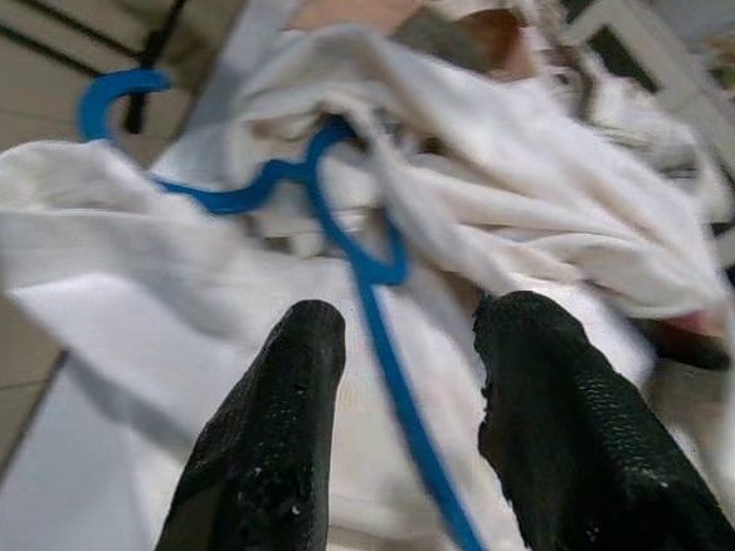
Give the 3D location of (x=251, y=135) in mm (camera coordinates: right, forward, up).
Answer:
(-47, 199, 56)

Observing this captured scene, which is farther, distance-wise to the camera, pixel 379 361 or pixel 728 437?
pixel 728 437

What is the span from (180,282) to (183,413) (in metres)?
0.037

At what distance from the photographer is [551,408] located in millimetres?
71

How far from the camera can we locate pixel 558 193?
0.215 metres

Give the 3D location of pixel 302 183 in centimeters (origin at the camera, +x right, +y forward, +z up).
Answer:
(-2.5, 19.2, 3.5)

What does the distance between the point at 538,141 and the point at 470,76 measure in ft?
0.142

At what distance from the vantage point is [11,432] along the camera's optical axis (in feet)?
0.400

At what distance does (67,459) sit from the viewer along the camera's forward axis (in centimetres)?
11.8

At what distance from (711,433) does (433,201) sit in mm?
168

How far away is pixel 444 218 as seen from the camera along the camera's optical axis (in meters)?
0.194

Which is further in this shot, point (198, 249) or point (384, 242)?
point (384, 242)

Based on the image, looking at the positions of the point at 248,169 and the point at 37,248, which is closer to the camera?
the point at 37,248

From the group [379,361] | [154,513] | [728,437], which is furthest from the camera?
[728,437]

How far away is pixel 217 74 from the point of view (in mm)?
235

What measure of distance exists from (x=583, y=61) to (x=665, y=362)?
38.6 centimetres

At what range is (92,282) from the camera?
0.422 feet

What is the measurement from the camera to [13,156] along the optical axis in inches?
5.22

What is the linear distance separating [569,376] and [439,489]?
0.327 ft

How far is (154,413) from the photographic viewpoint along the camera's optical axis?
0.125m

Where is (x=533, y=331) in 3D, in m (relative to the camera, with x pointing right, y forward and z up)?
(0.027, 0.083, -0.009)

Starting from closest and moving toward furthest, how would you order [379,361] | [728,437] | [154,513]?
[154,513]
[379,361]
[728,437]
